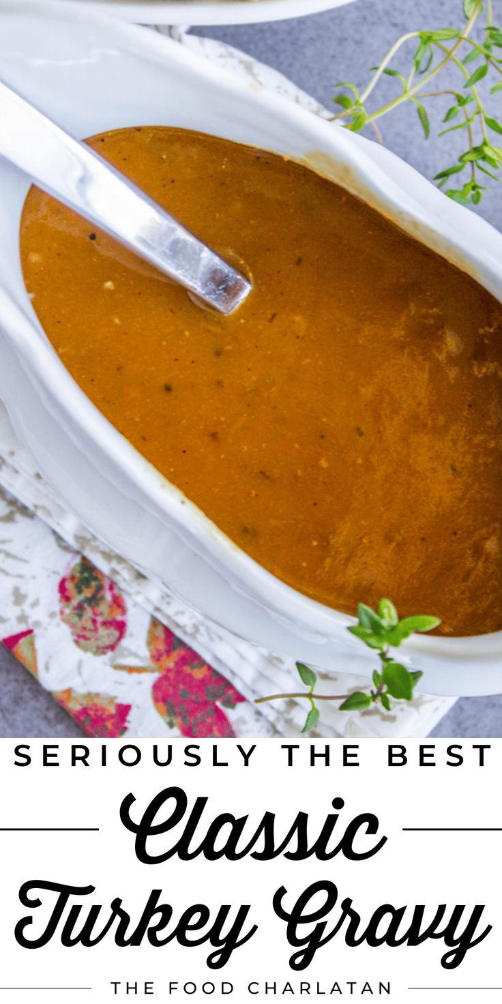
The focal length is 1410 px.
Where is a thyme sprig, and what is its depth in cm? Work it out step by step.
Position in the image: (384, 678)
Opposite edges: (303, 726), (436, 618)
Size in pixels = sqrt((436 - 303)^2 + (726 - 618)^2) = 171 px
Actual size: about 4.6 cm
Depth = focal length * actual size / size in pixels = 1410 * 4.6 / 171 = 37.9 cm
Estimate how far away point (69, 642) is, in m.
0.475
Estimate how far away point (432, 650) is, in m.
0.409
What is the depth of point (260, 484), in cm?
42.7
